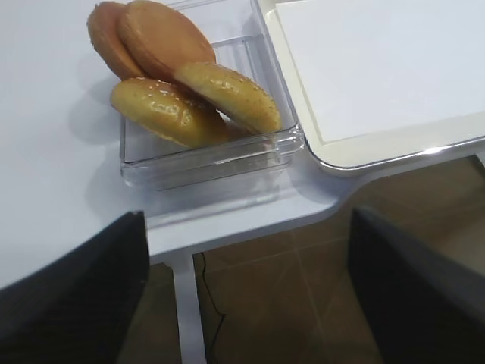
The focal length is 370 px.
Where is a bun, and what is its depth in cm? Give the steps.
Location: (220, 94)
Edges: (189, 63), (281, 126)
Apparent size = √((281 − 189)² + (126 − 63)²) = 112 px
Actual size ≈ 8.2 cm
Depth = focal length × actual size / apparent size = 370 × 8.2 / 112 = 27.1 cm
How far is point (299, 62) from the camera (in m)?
0.385
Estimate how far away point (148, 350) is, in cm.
106.5
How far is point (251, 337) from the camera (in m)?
1.039
